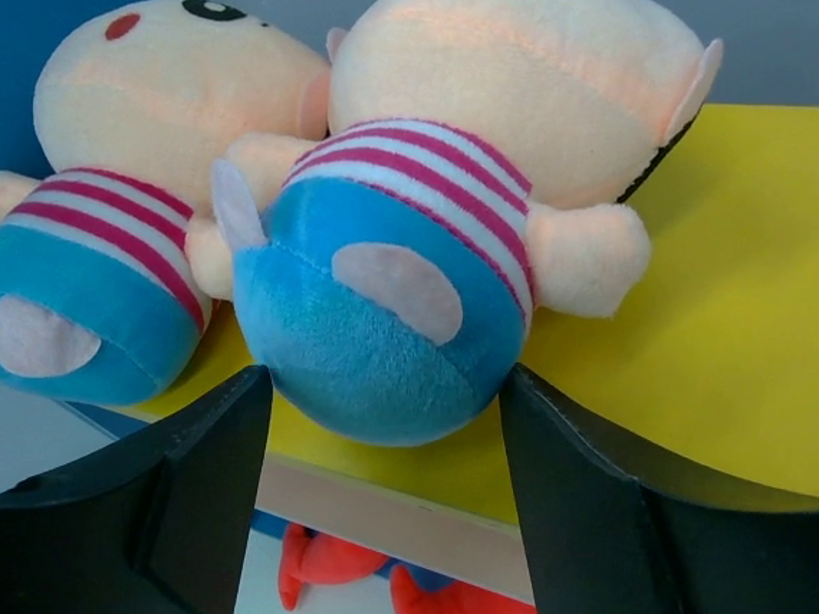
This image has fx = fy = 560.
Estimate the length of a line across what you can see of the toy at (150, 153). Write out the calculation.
Real size ≈ 15.0 cm
Endpoints: (4, 383), (241, 12)
Size in pixels = √((241 − 4)² + (383 − 12)²) = 440 px
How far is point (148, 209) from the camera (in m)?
0.186
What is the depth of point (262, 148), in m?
0.167
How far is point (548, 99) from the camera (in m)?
0.147
